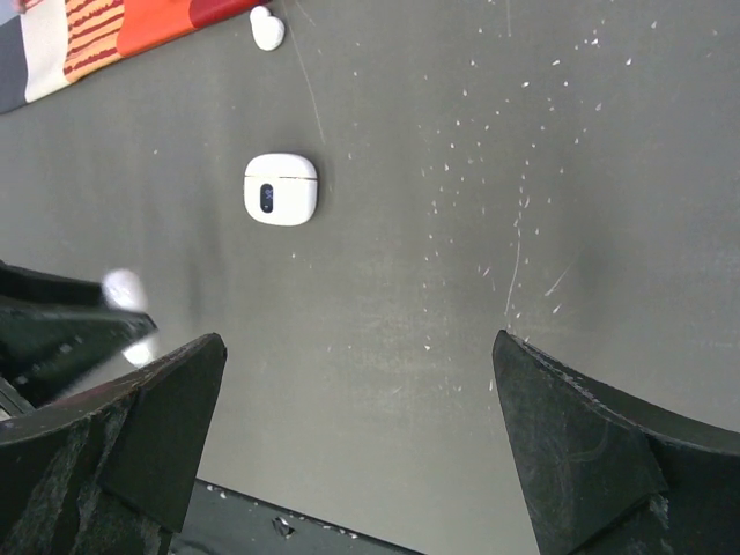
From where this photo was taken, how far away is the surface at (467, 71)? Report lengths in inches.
~9.2 in
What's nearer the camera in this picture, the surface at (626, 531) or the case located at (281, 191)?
the surface at (626, 531)
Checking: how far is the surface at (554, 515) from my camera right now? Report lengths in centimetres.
~10.2 cm
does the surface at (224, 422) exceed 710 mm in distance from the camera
no
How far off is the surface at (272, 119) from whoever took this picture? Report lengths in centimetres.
~30.6 cm
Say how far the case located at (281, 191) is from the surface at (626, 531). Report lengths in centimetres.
~24.6 cm
